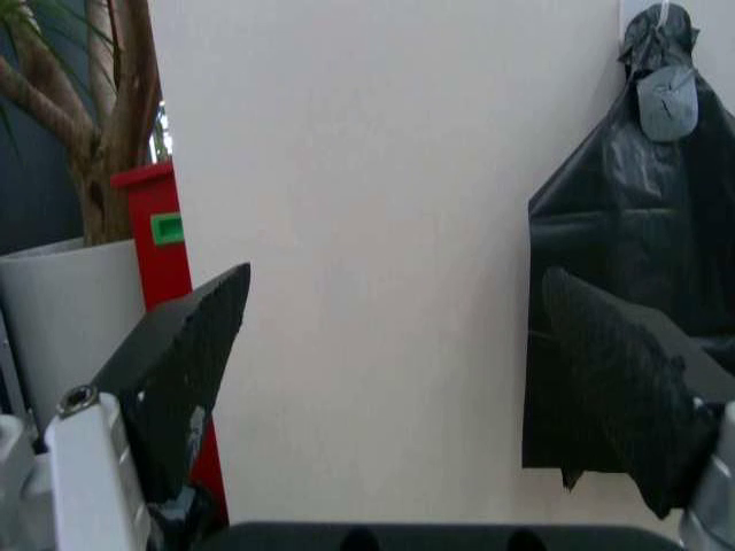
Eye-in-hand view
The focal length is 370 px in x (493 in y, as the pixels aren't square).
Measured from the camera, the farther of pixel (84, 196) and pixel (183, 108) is pixel (84, 196).
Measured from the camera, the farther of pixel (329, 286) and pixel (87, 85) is pixel (87, 85).
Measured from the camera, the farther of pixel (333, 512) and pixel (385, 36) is pixel (333, 512).
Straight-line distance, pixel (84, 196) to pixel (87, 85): 8.3 inches.
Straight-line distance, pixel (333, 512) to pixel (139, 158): 28.4 inches.
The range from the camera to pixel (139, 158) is 33.0 inches.
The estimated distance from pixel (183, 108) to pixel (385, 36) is 10.8 inches.
